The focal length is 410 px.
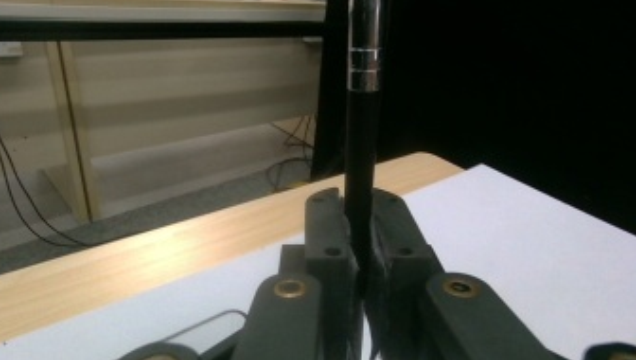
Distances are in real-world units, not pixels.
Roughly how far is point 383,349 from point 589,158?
1.063m

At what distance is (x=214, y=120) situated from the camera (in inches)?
63.54

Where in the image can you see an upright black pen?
[362, 141]

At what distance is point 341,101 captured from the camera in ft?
4.665

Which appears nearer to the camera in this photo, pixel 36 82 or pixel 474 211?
pixel 474 211

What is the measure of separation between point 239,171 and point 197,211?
36.8cm

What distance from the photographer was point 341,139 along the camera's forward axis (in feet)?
4.930

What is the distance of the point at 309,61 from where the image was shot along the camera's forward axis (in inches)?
71.77

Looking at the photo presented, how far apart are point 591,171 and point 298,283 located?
3.559ft

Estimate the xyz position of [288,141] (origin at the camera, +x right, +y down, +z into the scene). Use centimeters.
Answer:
(-16.3, -21.3, 228.4)

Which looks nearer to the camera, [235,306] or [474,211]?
[235,306]

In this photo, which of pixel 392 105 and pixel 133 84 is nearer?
pixel 133 84

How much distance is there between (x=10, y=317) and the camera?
30.3cm

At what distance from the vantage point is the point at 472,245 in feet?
1.424

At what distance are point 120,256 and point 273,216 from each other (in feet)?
0.540

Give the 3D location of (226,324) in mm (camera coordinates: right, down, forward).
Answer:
(-68, 107, 298)

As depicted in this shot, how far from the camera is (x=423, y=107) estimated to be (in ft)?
4.393

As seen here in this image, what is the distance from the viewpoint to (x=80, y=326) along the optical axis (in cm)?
27.8
